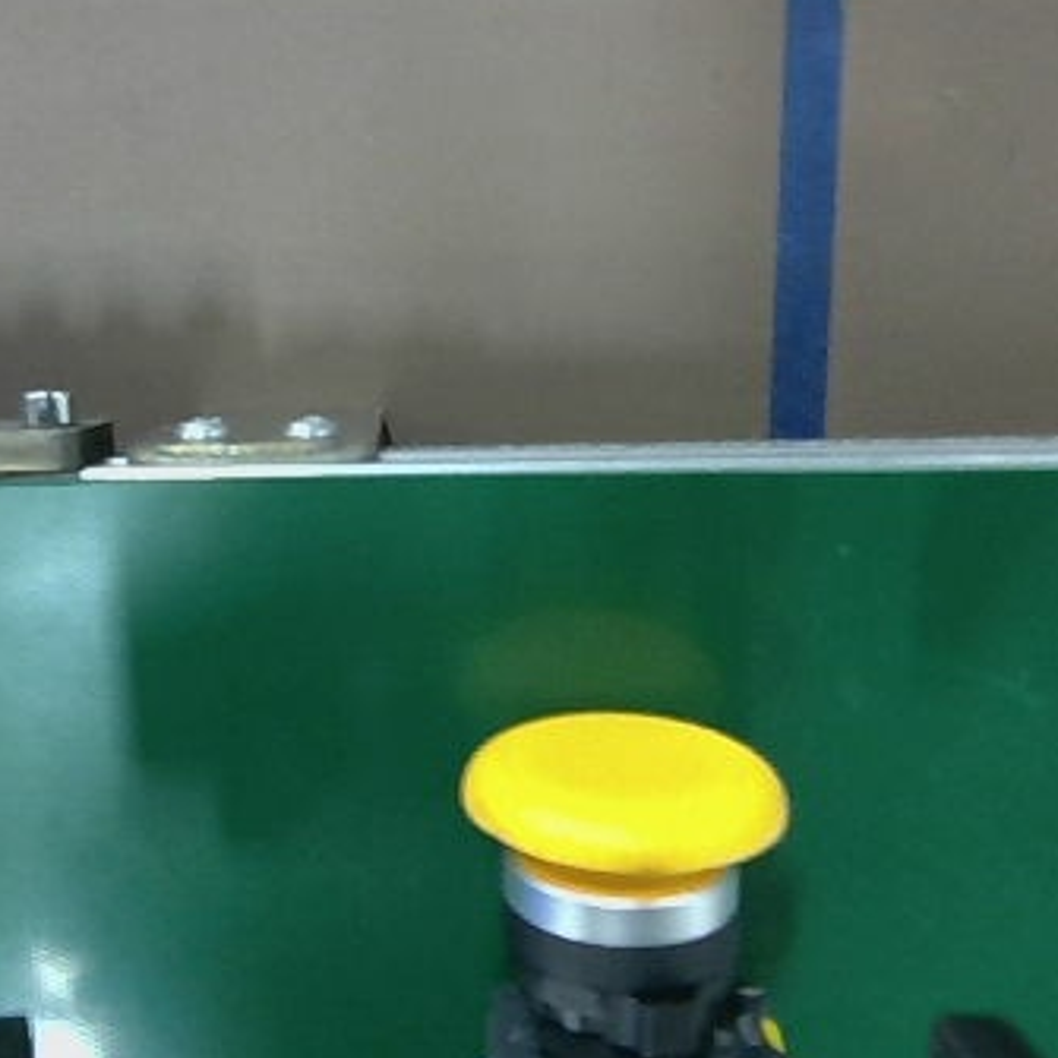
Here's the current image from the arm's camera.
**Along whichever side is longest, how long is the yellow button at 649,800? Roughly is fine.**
approx. 43mm

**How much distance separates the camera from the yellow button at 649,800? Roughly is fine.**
approx. 187mm

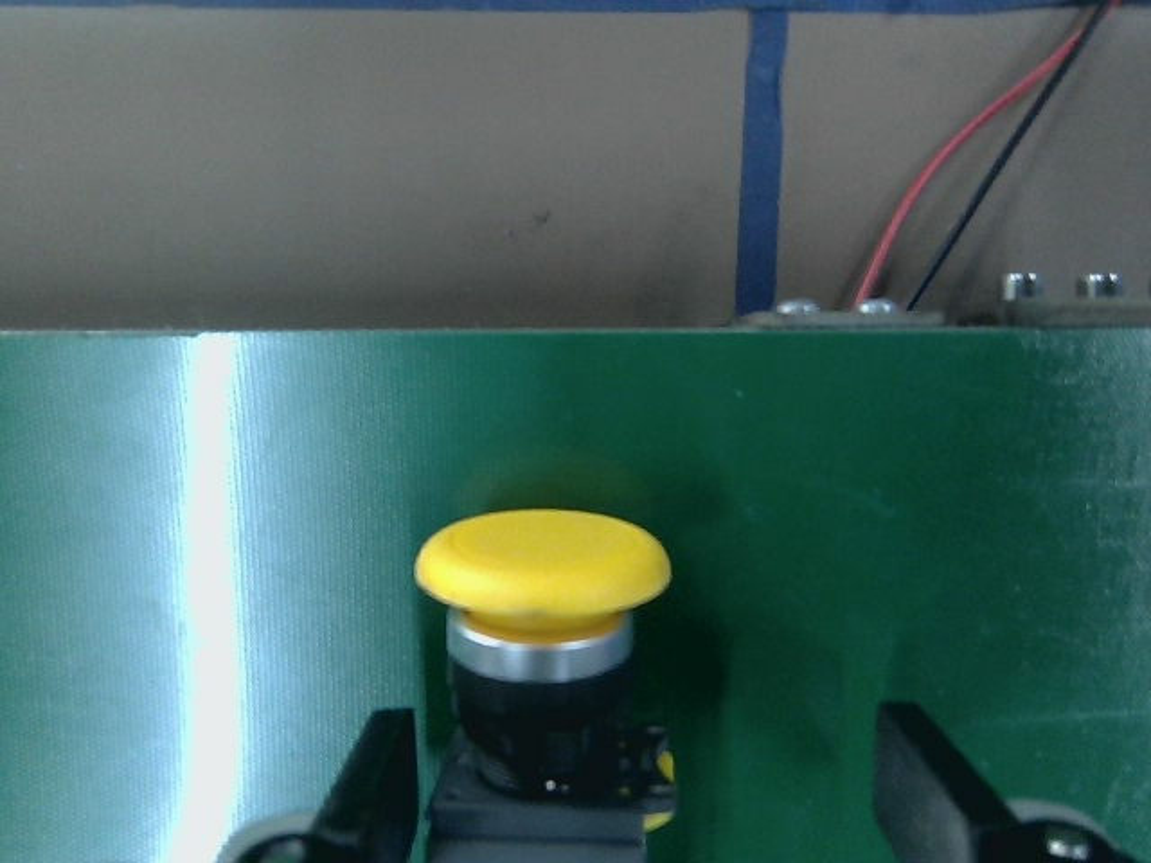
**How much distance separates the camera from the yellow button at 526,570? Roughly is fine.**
approx. 126mm

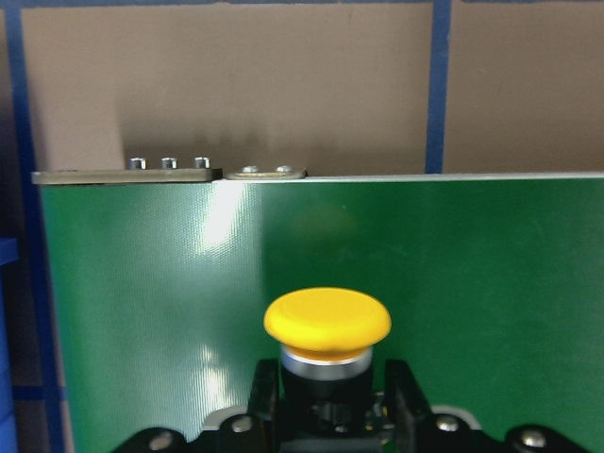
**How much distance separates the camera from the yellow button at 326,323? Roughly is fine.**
approx. 133mm

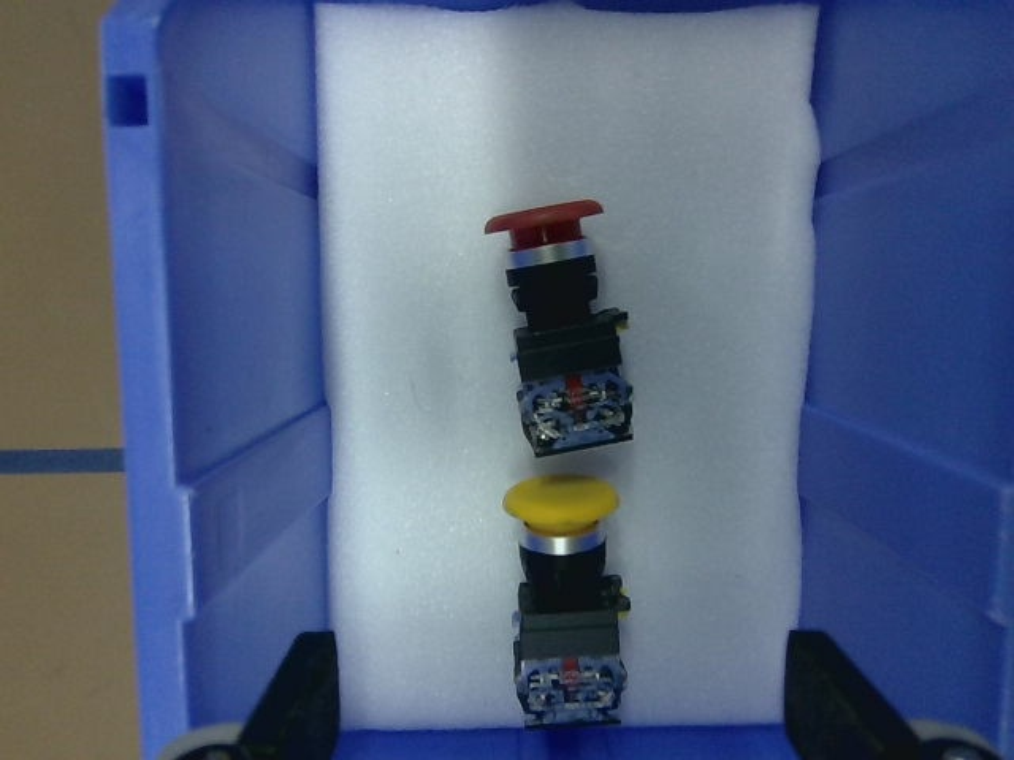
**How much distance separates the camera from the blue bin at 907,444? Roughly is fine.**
approx. 197mm

